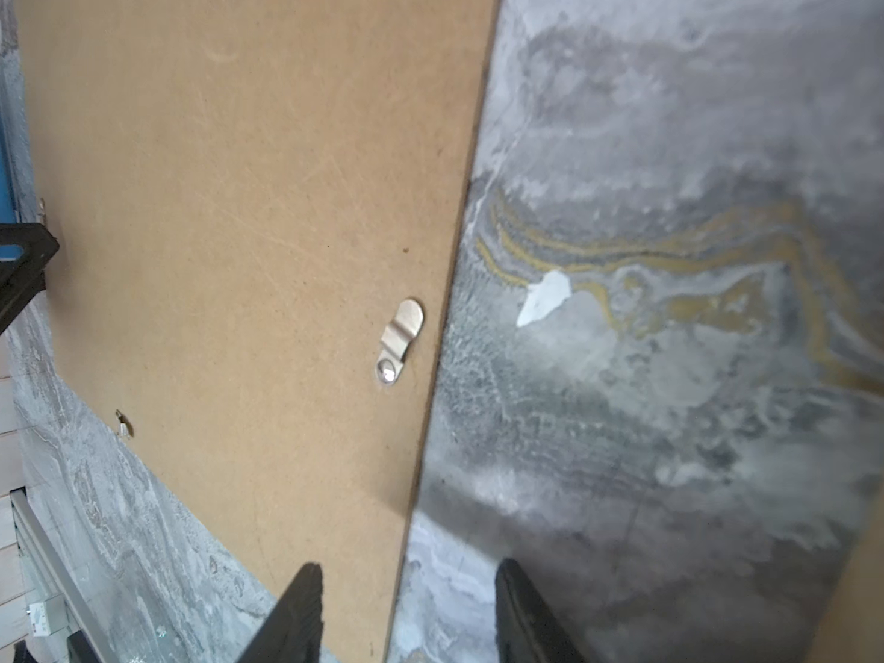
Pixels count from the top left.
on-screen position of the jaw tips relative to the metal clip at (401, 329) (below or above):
Below
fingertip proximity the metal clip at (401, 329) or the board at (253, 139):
The metal clip
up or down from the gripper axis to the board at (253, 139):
Up
